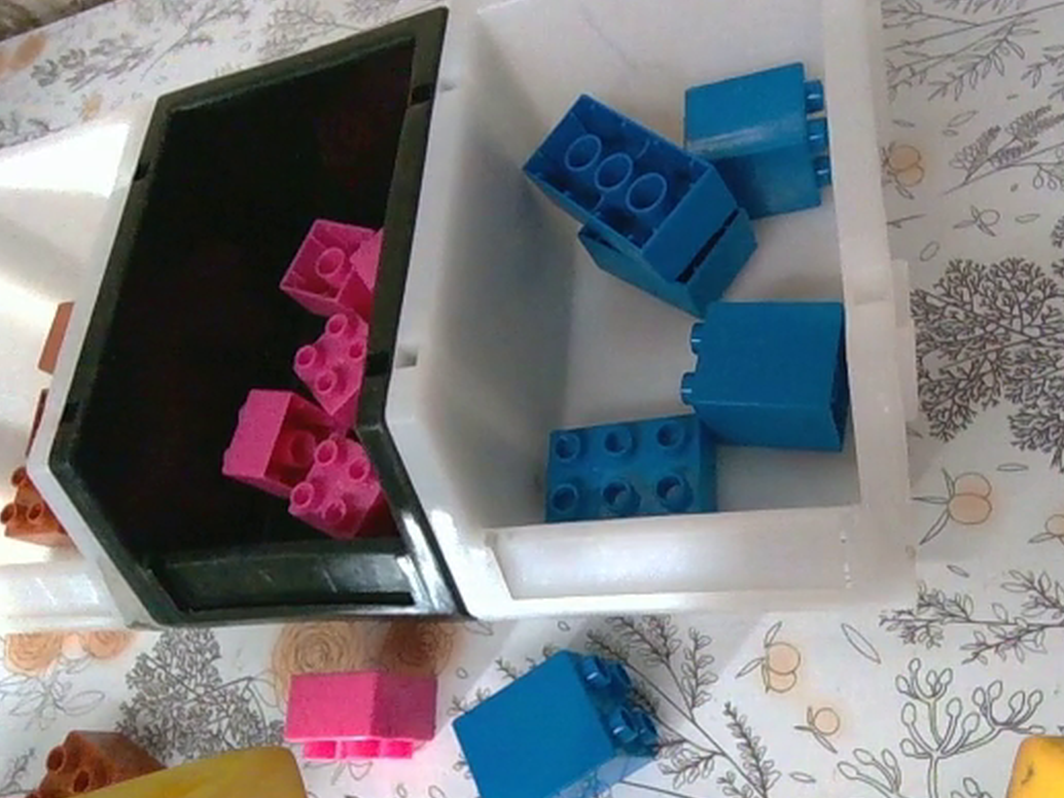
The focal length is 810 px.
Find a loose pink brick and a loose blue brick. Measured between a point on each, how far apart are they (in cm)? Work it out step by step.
Loose pink brick: at (361, 712), depth ≈ 22.8 cm
Loose blue brick: at (550, 735), depth ≈ 20.7 cm
Offset across the image ≈ 5.7 cm
Depth offset = 22.8 - 20.7 = 2.1 cm
Straight-line distance = sqrt(offset across the image^2 + depth offset^2) = sqrt(5.7^2 + 2.1^2) = 6.1 cm
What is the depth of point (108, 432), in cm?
24.4
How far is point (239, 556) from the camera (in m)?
0.24
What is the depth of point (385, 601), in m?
0.24
